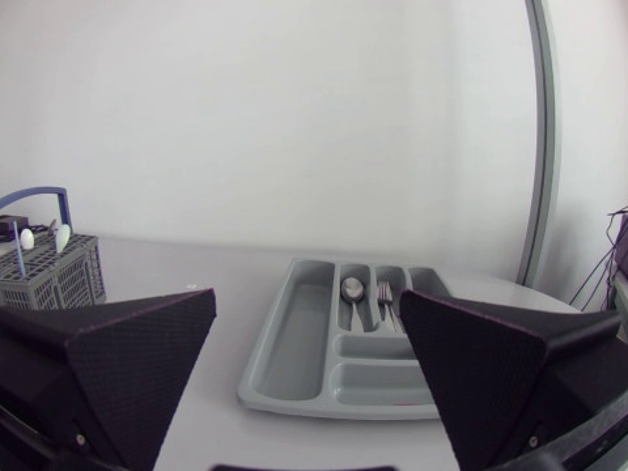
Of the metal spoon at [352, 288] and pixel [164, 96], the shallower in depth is the metal spoon at [352, 288].
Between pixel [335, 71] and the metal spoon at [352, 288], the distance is 55.6 centimetres.
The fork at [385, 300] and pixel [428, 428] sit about 28.5 centimetres from each other.
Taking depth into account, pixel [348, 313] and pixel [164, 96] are 75.7 centimetres apart.
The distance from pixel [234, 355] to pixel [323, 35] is 77.6 centimetres.
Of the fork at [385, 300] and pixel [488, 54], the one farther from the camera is pixel [488, 54].
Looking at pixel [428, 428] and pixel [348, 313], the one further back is pixel [348, 313].
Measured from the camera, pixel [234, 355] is 36.3 centimetres away.
